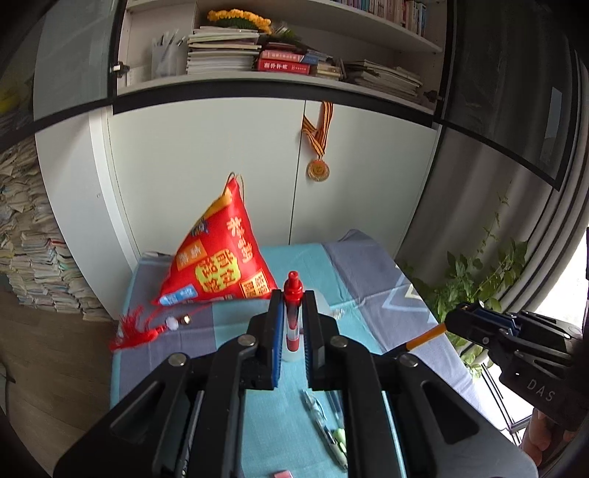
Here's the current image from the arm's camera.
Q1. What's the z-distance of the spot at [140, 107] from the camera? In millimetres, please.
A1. 383

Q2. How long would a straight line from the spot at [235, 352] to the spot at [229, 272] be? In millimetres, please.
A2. 249

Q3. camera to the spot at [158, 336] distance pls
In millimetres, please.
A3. 287

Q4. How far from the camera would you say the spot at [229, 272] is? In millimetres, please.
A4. 310

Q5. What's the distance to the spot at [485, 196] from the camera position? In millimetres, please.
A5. 559

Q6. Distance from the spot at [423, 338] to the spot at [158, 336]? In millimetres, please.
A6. 358

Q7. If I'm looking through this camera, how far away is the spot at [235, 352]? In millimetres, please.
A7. 72

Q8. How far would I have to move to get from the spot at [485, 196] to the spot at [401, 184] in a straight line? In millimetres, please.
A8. 326

